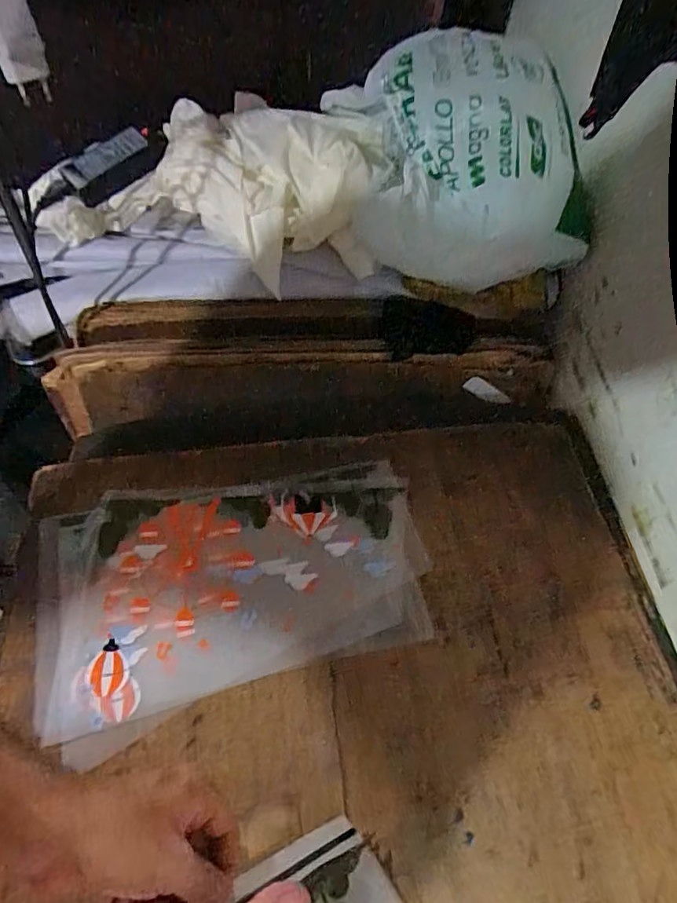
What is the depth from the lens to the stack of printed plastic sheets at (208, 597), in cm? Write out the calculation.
Opposite edges: (32, 711), (428, 558)
True size parallel to the image plane ~ 41.5 cm
Size in the image = sqrt((428 - 32)**2 + (711 - 558)**2) = 425 px
Focal length ~ 530 px
Depth = focal length * true size / size in the image = 530 * 41.5 / 425 = 51.8 cm
